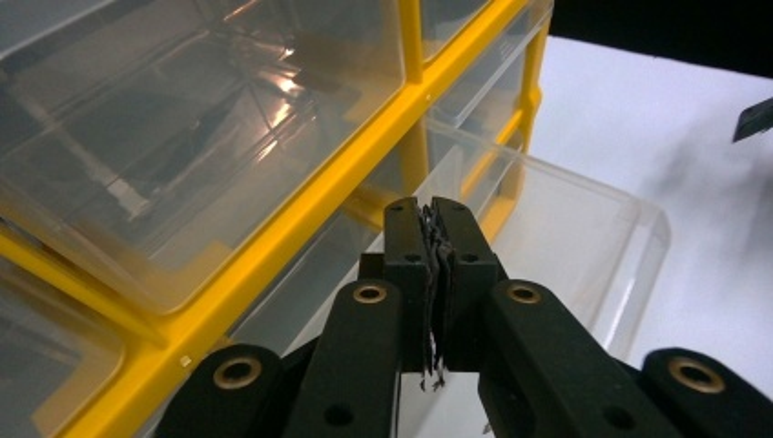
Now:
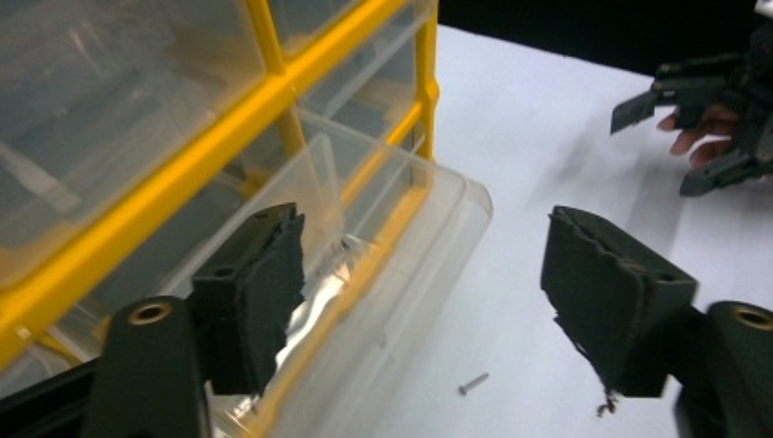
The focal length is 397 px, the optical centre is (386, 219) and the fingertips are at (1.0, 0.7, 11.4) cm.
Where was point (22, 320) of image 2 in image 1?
[186, 346]
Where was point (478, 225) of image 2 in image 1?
[655, 253]
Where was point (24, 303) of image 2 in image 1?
[188, 328]
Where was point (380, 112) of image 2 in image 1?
[478, 120]
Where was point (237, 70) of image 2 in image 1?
[371, 78]
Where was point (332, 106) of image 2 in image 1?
[462, 116]
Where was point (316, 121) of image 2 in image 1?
[449, 132]
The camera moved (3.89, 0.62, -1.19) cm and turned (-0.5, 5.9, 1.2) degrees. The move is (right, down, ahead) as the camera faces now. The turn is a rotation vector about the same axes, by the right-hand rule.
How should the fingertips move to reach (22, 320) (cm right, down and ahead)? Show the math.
In image 1: (186, 346)
Lens distortion: small
Without the rotation = (186, 346) rotated by (0.5, -5.9, -1.2) degrees = (135, 355)
Disparity in x = 135 − 22 = 113 px
Pixels from centre = 135 − 386 = -251 px
Depth = (focal length × move right − pixels from centre × move ahead) / disparity = (397 × 3.89 − (-251) × (-1.19)) / 113 = (1544.33 − 298.69) / 113 = 1245.64 / 113 = 11.0 cm
Right of the camera = (x − centre x) × depth / focal length = (22 − 386) × 11.0 / 397 = -10.1 cm
Down from the camera = (y − centre y) × depth / focal length = (320 − 219) × 11.0 / 397 = 2.8 cm
Offset = (right, down, depth) − fingertips = (-10.1, 2.8, 11.0) − (1.0, 0.7, 11.4) = (-11.1, 2.1, -0.4) cm
Between the fingers? no
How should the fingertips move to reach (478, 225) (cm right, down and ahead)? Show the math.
In image 1: (655, 253)
Lens distortion: small
Without the rotation = (655, 253) rotated by (0.5, -5.9, -1.2) degrees = (599, 243)
Disparity in x = 599 − 478 = 121 px
Pixels from centre = 599 − 386 = 213 px
Depth = (focal length × move right − pixels from centre × move ahead) / disparity = (397 × 3.89 − 213 × (-1.19)) / 121 = (1544.33 − (-253.47)) / 121 = 1797.8 / 121 = 14.9 cm
Right of the camera = (x − centre x) × depth / focal length = (478 − 386) × 14.9 / 397 = 3.5 cm
Down from the camera = (y − centre y) × depth / focal length = (225 − 219) × 14.9 / 397 = 0.2 cm
Offset = (right, down, depth) − fingertips = (3.5, 0.2, 14.9) − (1.0, 0.7, 11.4) = (2.5, -0.5, 3.5) cm
Between the fingers? no
